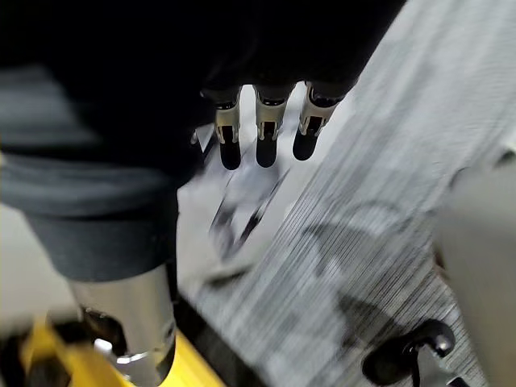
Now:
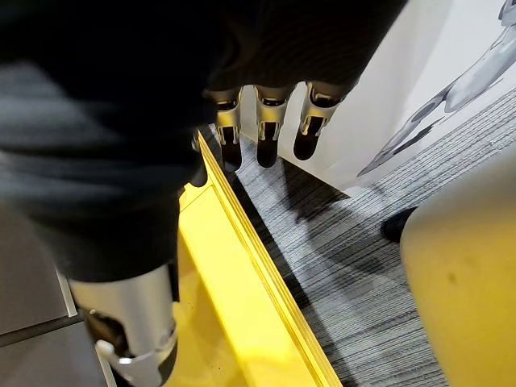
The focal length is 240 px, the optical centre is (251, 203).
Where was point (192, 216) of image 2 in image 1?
hidden
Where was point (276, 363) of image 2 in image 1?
out of view
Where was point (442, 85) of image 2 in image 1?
[243, 223]
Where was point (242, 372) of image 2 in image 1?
out of view
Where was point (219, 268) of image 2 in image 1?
out of view
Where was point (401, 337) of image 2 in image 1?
out of view
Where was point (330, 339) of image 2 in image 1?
out of view
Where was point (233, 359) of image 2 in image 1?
out of view
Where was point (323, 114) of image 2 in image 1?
on the gripper
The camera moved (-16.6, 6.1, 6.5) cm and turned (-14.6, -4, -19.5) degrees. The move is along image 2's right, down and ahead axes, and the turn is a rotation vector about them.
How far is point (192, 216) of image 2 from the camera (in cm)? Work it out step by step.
Match in image 1: hidden, so can't triangulate
Estimated depth: about 48.3 cm
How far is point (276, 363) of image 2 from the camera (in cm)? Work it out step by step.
Match in image 1: out of view, so can't triangulate
Estimated depth: about 40.1 cm
